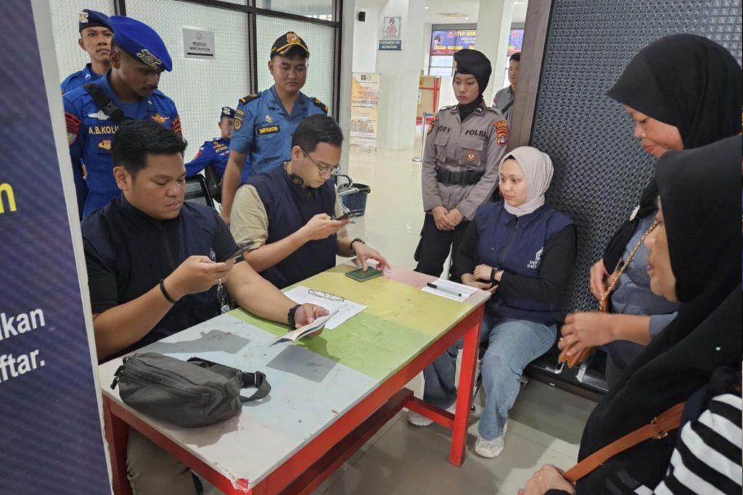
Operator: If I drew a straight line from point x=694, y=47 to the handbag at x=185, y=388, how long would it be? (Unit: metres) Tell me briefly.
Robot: approx 1.64m
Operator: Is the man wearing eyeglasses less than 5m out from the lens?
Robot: yes
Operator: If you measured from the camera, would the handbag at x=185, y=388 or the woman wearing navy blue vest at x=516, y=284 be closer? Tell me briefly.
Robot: The handbag is in front.
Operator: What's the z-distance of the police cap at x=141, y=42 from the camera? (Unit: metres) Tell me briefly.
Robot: Close to 2.22m.
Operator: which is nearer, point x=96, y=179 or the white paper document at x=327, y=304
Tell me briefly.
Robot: The white paper document at x=327, y=304.
